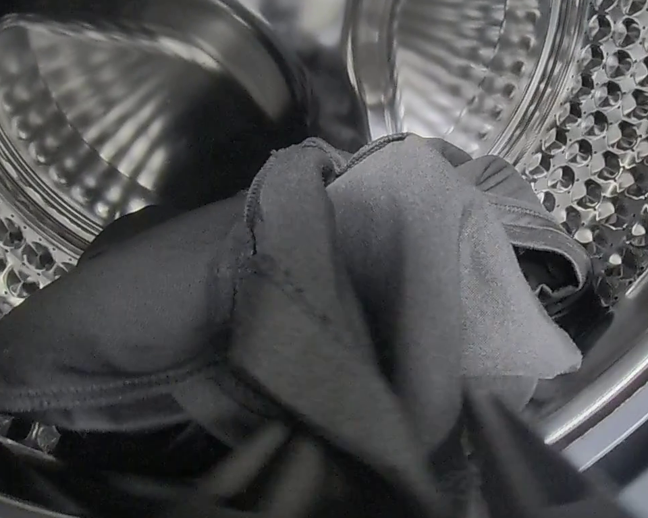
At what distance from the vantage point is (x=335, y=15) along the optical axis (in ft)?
0.589

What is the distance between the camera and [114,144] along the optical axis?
24.3 cm

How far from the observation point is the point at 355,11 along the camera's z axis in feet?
0.589

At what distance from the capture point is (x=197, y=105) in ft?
0.726

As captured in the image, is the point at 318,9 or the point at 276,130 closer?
the point at 318,9

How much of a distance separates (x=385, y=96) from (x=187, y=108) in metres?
0.137

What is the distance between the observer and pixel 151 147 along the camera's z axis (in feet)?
0.803

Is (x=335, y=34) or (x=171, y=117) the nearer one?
(x=335, y=34)

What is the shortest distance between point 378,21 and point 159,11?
5.35 inches

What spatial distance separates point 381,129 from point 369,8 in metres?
0.083

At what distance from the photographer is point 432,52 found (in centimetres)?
21.9

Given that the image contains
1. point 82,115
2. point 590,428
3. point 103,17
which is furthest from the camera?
point 82,115

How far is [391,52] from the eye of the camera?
20.5cm

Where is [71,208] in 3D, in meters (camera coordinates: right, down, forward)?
(-0.209, -0.034, 0.261)

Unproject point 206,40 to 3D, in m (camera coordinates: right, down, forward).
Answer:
(-0.077, -0.129, 0.187)

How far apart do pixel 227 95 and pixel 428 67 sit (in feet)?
0.476

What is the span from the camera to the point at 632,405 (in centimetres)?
9.2
